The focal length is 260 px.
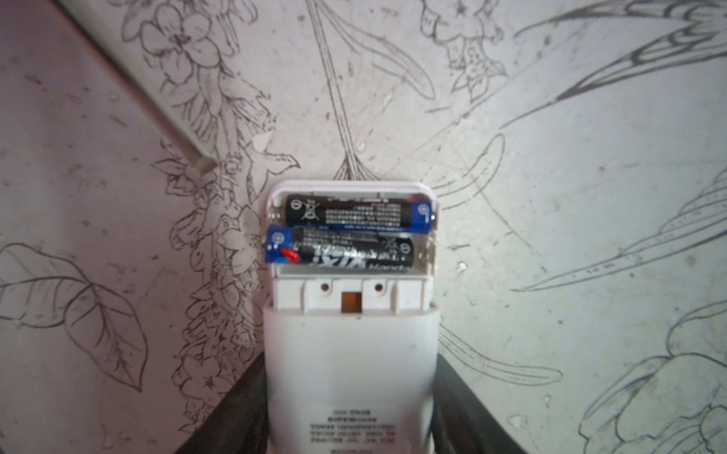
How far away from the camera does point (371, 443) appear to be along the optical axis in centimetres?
8.3

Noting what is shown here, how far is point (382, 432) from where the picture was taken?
0.083 metres

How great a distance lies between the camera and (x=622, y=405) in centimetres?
11.0

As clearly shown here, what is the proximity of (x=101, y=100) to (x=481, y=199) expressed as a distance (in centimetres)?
12.6

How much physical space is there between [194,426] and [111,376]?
35mm

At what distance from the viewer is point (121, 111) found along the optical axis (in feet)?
0.256

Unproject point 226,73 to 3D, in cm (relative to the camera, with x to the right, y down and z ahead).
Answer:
(-4.3, -4.5, 7.9)

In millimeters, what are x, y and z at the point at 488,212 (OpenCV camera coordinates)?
(42, -5, 93)

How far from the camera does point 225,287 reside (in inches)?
3.56

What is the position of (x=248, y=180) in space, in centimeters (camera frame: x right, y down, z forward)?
(-3.8, -1.4, 8.5)

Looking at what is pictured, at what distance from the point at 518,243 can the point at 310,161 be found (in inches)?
3.03

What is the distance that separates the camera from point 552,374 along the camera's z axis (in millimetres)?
106

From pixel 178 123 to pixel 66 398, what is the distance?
4.16 inches

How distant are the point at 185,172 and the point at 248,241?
0.095 ft

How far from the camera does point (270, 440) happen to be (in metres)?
0.084

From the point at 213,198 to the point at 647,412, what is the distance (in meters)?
0.181

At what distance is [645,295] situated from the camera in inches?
4.03

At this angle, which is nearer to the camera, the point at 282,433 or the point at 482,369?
the point at 282,433

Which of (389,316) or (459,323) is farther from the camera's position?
(459,323)

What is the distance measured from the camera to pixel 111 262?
86 millimetres
